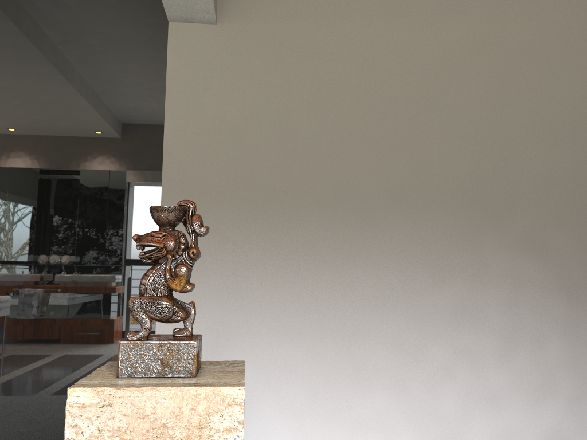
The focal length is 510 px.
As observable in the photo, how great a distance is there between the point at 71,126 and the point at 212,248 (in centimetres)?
101

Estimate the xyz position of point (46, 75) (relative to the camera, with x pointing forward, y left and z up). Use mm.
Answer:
(2773, 1346, 759)

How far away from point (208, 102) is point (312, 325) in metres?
1.36

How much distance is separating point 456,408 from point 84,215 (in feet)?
7.41

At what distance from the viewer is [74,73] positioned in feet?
9.15

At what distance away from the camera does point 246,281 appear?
2744 millimetres

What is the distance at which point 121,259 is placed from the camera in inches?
106

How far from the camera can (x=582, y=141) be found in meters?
3.01

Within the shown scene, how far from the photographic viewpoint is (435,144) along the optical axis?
9.61 ft

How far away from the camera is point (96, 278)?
268 cm

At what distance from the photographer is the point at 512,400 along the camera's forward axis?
110 inches

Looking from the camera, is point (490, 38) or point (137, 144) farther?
point (490, 38)

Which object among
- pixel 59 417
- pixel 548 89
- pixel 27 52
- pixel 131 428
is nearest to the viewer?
pixel 131 428

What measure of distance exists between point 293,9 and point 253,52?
356mm

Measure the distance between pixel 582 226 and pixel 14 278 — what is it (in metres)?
3.16

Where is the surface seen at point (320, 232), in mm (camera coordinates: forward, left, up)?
(2810, -147, -99)

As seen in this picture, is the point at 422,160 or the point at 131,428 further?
the point at 422,160

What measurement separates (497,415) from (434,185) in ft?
4.29

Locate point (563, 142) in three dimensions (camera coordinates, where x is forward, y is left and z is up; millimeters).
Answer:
(3003, -1597, 429)

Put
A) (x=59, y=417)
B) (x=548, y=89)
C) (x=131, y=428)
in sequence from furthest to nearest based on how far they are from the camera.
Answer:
(x=548, y=89)
(x=59, y=417)
(x=131, y=428)

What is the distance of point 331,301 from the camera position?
277 centimetres

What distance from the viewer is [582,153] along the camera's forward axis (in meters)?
3.01

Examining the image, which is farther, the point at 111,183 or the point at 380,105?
the point at 380,105
